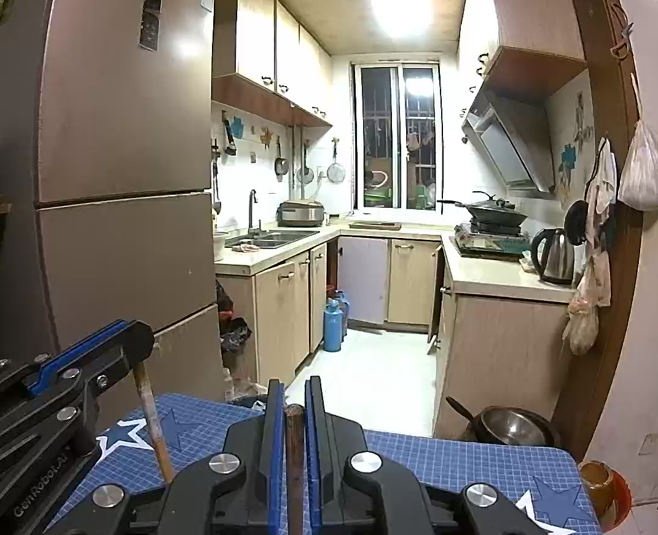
Is the surface at (230, 116) less than 500 cm out from the lens? (yes/no)
Yes.

whether the surface at (317, 29) is farther from the viewer than the surface at (352, 161)
(yes/no)
No.

90 cm — is the surface at (449, 334) closer than that to the camera? (yes/no)
No.

From where the camera stands, is the surface at (24, 200) or the surface at (351, 215) closer?
surface at (24, 200)

From the camera's point of view, is the surface at (350, 510) more than 10 cm away? (yes/no)
No.

In the actual world, the surface at (449, 334) is how far from the surface at (350, 510)? (Unit: cm)
148

How far are the surface at (352, 161) and the surface at (317, 29) from each other? (Unit: cm)
121

